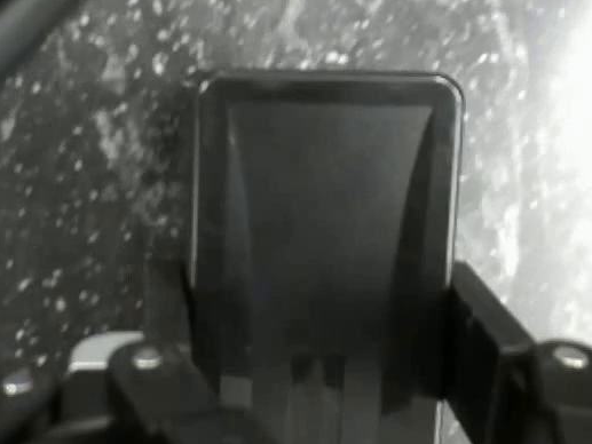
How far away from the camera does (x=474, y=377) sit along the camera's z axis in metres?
0.15

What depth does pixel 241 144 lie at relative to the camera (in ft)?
0.51

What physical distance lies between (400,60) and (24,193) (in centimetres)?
8.9

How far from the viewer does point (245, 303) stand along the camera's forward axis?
0.16 metres

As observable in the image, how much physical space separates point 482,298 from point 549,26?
7.9 centimetres

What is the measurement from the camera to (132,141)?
0.596 feet

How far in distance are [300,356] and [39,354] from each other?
2.42 inches

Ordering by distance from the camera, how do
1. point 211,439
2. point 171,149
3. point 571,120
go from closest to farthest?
point 211,439 < point 171,149 < point 571,120

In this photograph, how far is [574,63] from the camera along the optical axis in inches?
8.05

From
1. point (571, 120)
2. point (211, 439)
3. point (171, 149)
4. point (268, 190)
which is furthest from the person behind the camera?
point (571, 120)

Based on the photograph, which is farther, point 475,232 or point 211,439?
point 475,232

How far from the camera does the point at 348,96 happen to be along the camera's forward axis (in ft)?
0.51

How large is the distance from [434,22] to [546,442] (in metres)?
0.11

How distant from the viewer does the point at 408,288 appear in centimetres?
16.2

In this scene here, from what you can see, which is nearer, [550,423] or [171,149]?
[550,423]

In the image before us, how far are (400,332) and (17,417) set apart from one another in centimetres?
8.0

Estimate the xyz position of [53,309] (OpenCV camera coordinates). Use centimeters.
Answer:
(-5.4, 2.0, 18.1)

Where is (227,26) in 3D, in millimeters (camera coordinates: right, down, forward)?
(-15, -43, 184)

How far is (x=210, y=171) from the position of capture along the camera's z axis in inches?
6.06

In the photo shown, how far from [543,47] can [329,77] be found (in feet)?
0.22

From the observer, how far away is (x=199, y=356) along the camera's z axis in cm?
15.7

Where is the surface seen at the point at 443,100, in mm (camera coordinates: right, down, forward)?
(26, -22, 160)

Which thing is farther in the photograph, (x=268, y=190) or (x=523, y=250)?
(x=523, y=250)
